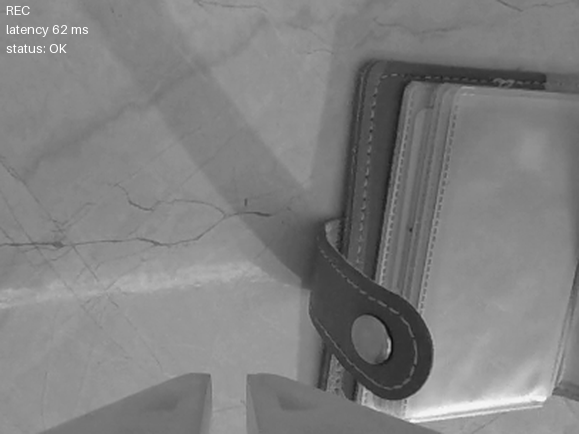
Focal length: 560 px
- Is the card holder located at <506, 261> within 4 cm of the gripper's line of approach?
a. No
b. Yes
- a.
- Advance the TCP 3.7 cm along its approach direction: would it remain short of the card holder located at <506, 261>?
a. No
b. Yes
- b.
